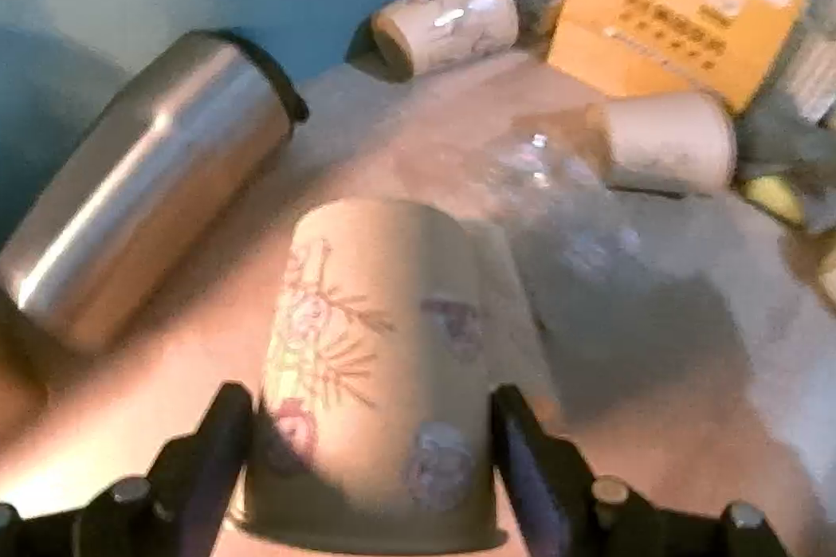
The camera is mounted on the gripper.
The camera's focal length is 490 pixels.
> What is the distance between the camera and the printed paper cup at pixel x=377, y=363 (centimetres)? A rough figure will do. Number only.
10
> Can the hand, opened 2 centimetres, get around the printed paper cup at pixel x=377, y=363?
no
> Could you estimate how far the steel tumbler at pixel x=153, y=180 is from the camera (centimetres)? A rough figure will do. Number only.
19
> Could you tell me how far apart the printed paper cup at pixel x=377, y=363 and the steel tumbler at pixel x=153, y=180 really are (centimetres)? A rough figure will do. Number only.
15
